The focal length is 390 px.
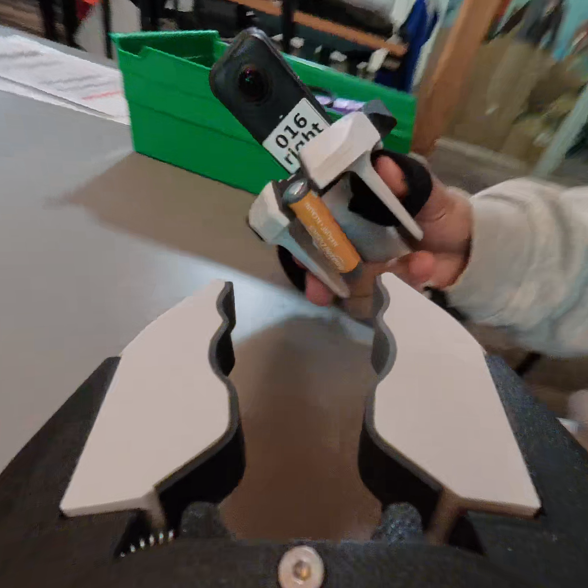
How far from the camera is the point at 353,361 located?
254mm

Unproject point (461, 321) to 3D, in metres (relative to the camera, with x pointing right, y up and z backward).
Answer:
(0.142, -0.024, -0.318)

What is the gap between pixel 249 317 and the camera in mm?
264

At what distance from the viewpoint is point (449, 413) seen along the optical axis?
7.5 centimetres

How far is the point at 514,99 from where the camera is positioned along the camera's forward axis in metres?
3.86

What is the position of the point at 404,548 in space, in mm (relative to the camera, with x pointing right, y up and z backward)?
(15, -35, -50)

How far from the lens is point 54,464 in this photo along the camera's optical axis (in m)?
0.07

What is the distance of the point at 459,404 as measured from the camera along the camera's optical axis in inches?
3.00

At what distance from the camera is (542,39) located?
3.89 m

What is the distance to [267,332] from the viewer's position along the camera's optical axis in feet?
0.84

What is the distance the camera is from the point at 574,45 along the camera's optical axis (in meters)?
3.96

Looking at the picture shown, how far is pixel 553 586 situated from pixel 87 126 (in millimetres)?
526

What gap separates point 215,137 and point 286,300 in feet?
0.64

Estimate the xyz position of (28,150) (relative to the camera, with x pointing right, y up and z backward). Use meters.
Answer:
(-0.245, 0.132, -0.375)

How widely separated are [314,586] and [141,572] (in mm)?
22
